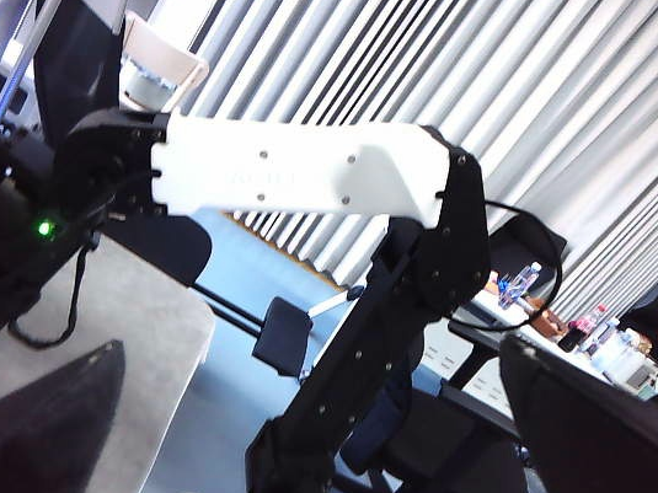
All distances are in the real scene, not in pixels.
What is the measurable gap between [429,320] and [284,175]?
17.9cm

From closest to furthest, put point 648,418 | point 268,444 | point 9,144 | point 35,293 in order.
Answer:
point 648,418 < point 9,144 < point 35,293 < point 268,444

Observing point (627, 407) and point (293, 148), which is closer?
point (627, 407)

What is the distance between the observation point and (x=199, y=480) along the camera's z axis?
1.709m

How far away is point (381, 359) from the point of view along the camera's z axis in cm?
47.4

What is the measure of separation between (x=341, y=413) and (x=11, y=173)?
32.0 cm

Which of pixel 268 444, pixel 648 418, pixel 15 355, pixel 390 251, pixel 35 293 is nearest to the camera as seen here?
pixel 648 418

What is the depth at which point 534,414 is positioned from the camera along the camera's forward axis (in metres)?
0.117

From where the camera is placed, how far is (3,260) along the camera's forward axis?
1.190 feet

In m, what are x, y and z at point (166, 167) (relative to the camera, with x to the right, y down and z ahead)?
(-0.108, -0.053, 0.370)

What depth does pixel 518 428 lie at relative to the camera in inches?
4.98

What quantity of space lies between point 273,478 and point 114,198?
0.946 ft

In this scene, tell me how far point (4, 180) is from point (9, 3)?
1.302 metres

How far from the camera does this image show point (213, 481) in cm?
173.6

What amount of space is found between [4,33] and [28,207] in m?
1.366

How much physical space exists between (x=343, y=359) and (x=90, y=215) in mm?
230

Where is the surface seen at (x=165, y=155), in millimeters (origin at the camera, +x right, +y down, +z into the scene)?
(-108, -60, 366)

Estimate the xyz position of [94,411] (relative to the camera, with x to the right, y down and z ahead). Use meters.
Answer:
(-0.048, 0.034, 0.113)

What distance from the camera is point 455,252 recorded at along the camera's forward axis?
433 mm

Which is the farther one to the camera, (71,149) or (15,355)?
(15,355)

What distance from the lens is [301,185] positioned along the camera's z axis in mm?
388

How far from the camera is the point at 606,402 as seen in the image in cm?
9.8

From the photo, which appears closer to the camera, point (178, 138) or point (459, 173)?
point (178, 138)
